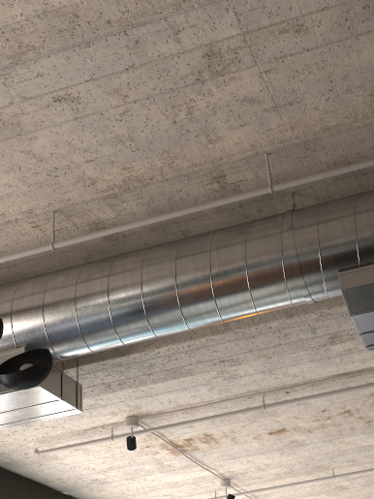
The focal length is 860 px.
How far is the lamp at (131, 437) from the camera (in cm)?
679.5
